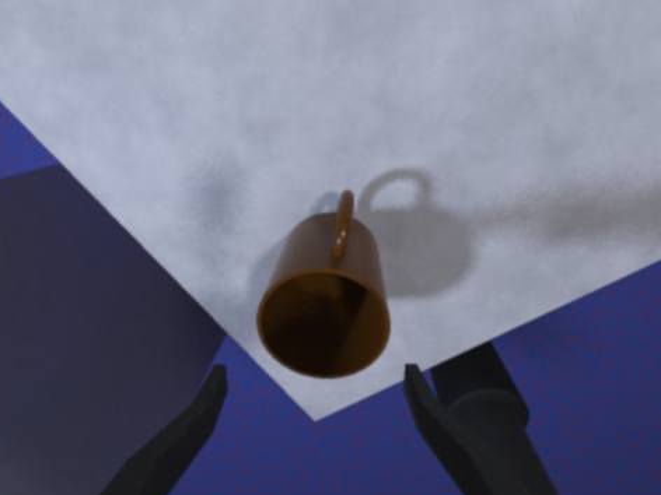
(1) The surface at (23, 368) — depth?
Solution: Roughly 508 millimeters
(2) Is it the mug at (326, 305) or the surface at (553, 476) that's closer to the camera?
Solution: The mug at (326, 305)
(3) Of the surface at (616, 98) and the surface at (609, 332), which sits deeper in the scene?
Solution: The surface at (609, 332)
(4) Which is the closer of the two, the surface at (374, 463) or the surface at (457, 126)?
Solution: The surface at (457, 126)
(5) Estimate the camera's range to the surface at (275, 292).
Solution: Roughly 287 millimeters
